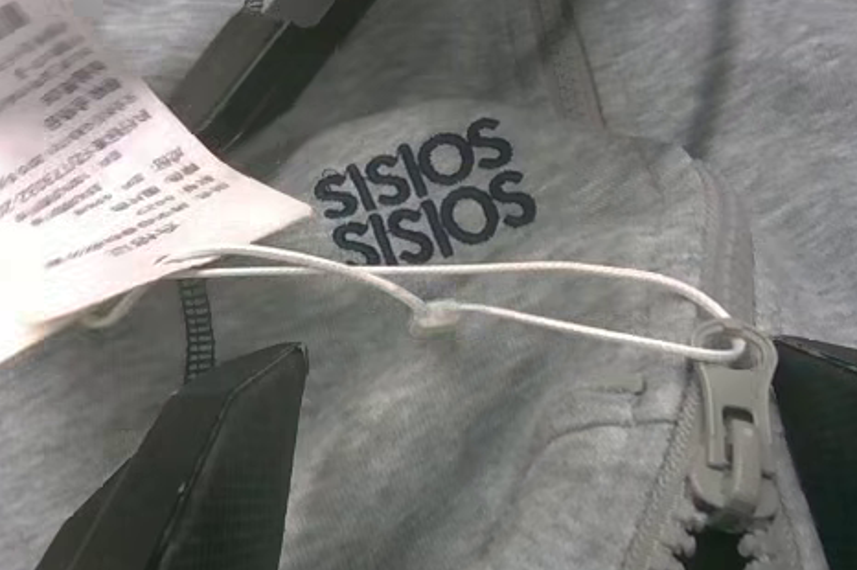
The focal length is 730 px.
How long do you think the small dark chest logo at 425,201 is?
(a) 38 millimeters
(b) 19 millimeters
a
